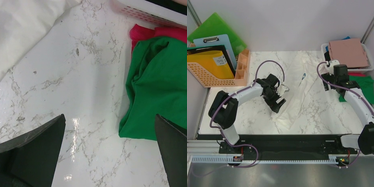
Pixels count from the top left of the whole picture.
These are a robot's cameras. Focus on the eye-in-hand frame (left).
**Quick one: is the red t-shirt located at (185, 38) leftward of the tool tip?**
No.

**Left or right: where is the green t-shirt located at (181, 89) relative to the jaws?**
right

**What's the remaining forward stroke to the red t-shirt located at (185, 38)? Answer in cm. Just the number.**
19.2

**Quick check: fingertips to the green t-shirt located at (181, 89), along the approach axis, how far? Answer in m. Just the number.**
0.125

